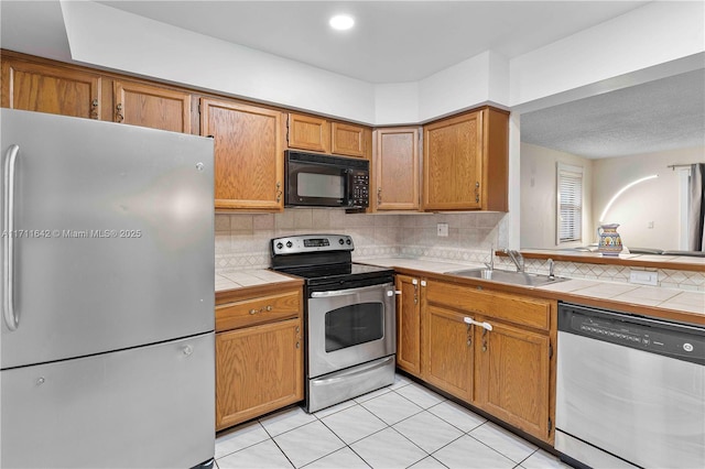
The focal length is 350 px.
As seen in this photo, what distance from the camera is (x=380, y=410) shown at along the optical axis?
7.56 feet

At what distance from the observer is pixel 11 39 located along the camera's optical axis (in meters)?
1.57

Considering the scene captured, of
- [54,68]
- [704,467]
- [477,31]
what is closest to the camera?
[704,467]

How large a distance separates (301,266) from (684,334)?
2242 millimetres

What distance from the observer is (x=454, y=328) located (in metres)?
2.30

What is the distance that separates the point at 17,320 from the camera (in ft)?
4.12

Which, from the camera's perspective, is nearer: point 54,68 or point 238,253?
point 54,68

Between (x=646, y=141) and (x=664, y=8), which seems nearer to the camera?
(x=664, y=8)

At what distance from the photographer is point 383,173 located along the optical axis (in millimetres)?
2959

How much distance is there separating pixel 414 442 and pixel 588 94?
2369mm

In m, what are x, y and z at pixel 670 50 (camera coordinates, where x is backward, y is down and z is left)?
(-1.77, -0.94, -1.62)

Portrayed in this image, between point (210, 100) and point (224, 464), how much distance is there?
2.09m

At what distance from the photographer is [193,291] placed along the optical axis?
164cm

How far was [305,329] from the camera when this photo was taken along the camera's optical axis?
226 cm

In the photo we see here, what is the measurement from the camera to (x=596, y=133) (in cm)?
305

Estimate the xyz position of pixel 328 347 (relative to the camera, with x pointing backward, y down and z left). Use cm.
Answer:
(-232, 76, 16)

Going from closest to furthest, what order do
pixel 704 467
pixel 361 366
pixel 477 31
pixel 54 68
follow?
1. pixel 704 467
2. pixel 54 68
3. pixel 477 31
4. pixel 361 366

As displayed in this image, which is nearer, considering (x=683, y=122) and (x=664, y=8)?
(x=664, y=8)

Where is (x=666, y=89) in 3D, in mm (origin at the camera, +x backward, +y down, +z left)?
(-2334, -977, -2121)

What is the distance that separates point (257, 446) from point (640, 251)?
115 inches

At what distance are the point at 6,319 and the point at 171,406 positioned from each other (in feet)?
2.39

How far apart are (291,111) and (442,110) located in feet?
3.75

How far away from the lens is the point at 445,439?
1980 millimetres
